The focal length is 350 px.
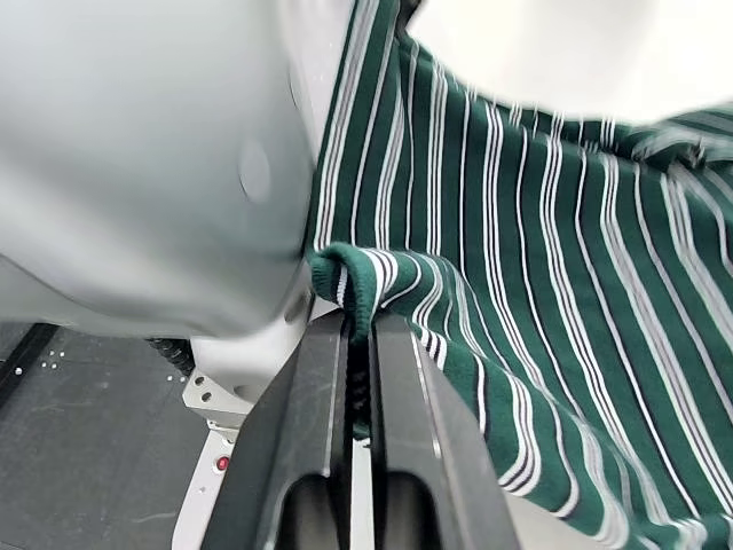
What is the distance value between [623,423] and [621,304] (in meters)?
0.07

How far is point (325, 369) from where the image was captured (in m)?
0.07

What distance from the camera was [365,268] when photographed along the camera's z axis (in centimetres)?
8.5

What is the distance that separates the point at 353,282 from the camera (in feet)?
0.28

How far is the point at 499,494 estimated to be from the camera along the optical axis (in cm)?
5.4

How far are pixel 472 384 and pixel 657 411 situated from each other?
0.485ft

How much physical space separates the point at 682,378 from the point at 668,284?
0.06 meters

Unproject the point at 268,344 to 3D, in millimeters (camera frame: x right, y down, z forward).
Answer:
(-59, 30, 212)

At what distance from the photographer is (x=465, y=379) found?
3.99 inches

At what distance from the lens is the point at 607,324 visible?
0.657ft

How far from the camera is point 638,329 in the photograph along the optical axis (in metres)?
0.20

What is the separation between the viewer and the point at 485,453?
0.190 feet

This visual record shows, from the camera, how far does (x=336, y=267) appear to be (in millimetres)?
91

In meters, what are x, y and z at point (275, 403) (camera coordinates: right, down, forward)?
(-0.016, 0.020, 0.063)

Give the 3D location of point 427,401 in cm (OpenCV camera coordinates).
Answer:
(1.1, 1.9, 6.2)
